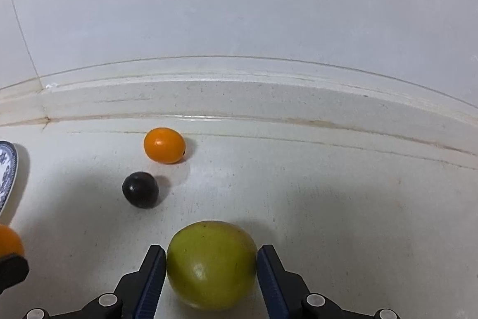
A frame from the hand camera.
First claim: the green fruit @ 210,257 is closer to the camera than the small dark fruit @ 139,187. Second claim: the small dark fruit @ 139,187 is closer to the camera than the green fruit @ 210,257. Which should be accepted, the first claim or the second claim?
[a] the second claim
[b] the first claim
Answer: b
Discarding the one that sits lower in the picture, which of the small dark fruit @ 139,187 or the green fruit @ 210,257 is kept?
[a] the small dark fruit
[b] the green fruit
Answer: a
Suppose a leash fixed at the camera lets a toy go as far as the green fruit @ 210,257 at most. Could the toy get to the little orange fruit @ 165,146?
[a] yes
[b] no
Answer: b
If a banner gradually covered the image from the bottom up, which of the small dark fruit @ 139,187 or the green fruit @ 210,257 would be hidden first?
[a] the green fruit
[b] the small dark fruit
Answer: a
